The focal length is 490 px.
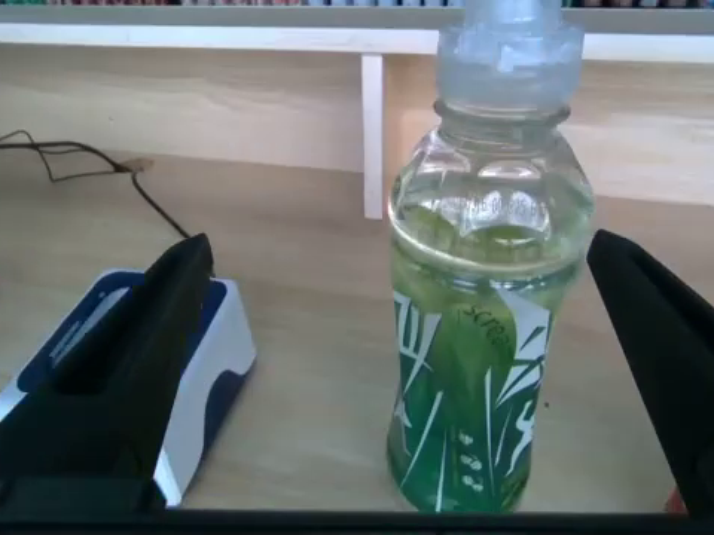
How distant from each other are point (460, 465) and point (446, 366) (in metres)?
0.056

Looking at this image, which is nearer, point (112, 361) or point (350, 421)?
point (112, 361)

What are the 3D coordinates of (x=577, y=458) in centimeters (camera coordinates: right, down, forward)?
(12.4, 10.8, 26.7)

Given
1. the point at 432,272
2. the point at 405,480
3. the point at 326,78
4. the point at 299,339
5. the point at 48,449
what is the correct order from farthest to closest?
1. the point at 326,78
2. the point at 299,339
3. the point at 405,480
4. the point at 432,272
5. the point at 48,449

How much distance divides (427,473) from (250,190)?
39.3 centimetres

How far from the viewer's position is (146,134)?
0.588m

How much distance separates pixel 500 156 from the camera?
15.0cm

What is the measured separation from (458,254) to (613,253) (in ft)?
0.172

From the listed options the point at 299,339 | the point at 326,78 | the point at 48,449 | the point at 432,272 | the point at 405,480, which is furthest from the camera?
the point at 326,78

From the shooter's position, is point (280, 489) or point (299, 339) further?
point (299, 339)

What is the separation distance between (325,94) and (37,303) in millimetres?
314

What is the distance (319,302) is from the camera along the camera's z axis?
0.384 m

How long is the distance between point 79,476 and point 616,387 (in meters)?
0.318

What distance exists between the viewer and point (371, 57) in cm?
42.8

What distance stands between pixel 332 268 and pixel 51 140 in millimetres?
477

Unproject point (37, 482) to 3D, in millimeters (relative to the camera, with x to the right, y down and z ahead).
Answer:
(-39, 27, 60)

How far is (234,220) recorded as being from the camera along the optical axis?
49.0cm

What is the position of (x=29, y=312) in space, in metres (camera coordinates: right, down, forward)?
(-0.259, 0.036, 0.386)

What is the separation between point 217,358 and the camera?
273mm

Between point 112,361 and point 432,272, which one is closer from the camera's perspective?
point 112,361

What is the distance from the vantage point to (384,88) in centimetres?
44.4

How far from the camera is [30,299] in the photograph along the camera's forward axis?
399 mm

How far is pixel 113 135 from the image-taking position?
1.992 feet
